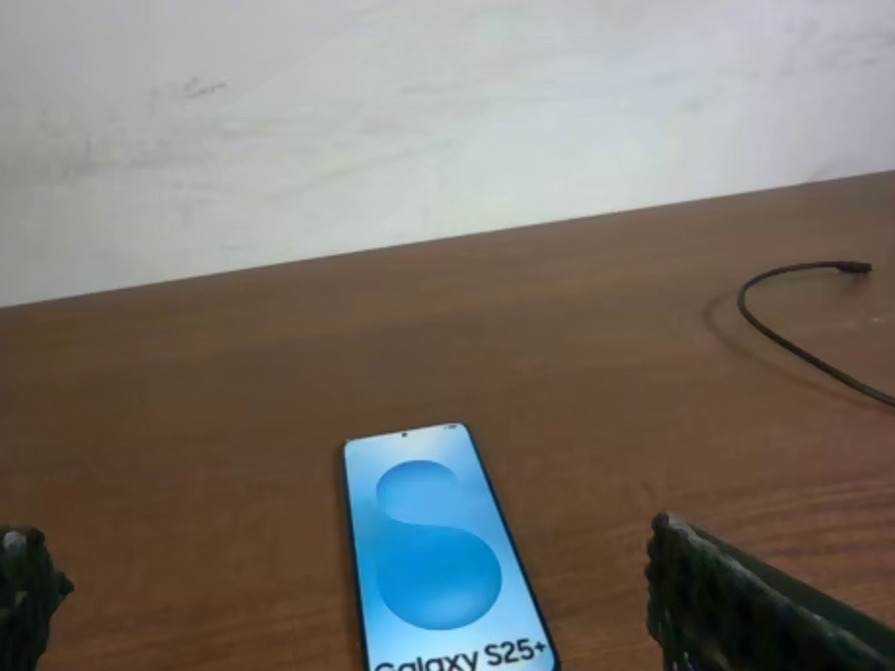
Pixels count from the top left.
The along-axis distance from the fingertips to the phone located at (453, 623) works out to 0.117 metres.
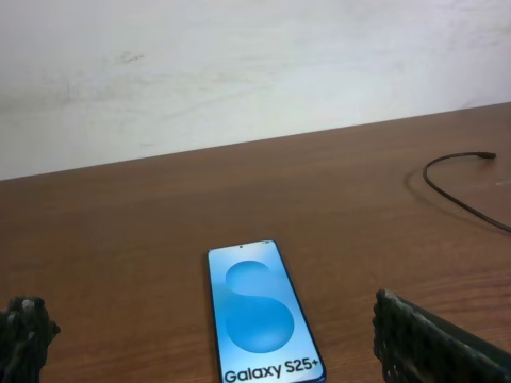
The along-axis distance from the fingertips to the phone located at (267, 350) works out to 0.115 metres.
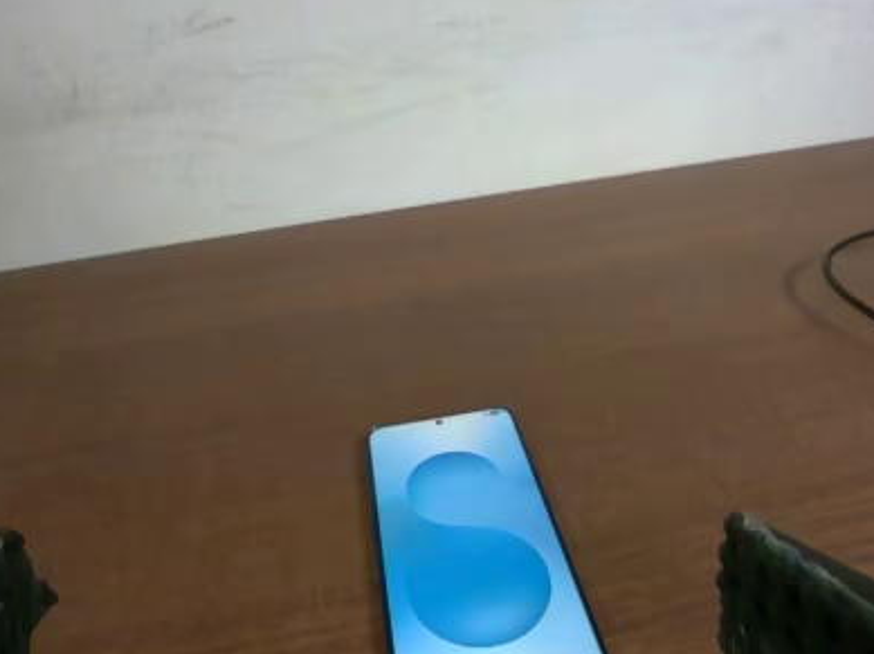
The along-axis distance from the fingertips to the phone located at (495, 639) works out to 0.117 metres.
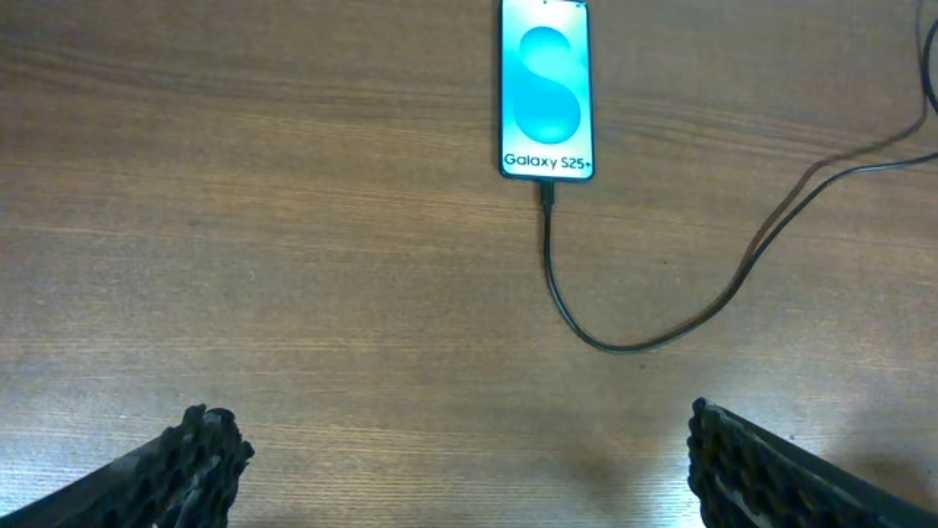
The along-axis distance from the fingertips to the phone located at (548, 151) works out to 0.300 metres.
